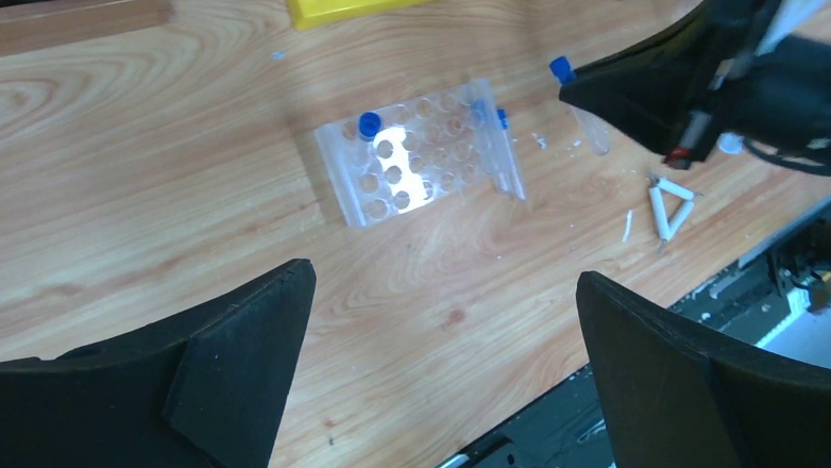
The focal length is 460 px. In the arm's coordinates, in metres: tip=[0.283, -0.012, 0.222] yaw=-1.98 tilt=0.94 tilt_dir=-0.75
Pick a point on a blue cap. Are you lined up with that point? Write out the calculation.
Blue cap: at (560, 66)
Going straight down, the gripper lands at: (328, 237)
Offset right in the image ~ 0.134 m
Offset up in the image ~ 0.119 m
Image right, in the arm's axes = (cos(yaw), sin(yaw)) = (cos(-1.98), sin(-1.98)) = (-0.398, -0.917)
Image up, in the arm's axes = (-sin(yaw), cos(yaw)) = (0.917, -0.398)
Move = offset right * image right + offset up * image up = 0.134 * (-0.398, -0.917) + 0.119 * (0.917, -0.398) = (0.056, -0.170) m
New position = tip + move = (0.283, -0.012) + (0.056, -0.170) = (0.339, -0.182) m
Length of the move = sqrt(0.056**2 + (-0.170)**2) = 0.179 m
Lined up (within 0.02 m)? 0.179 >= 0.02, so no
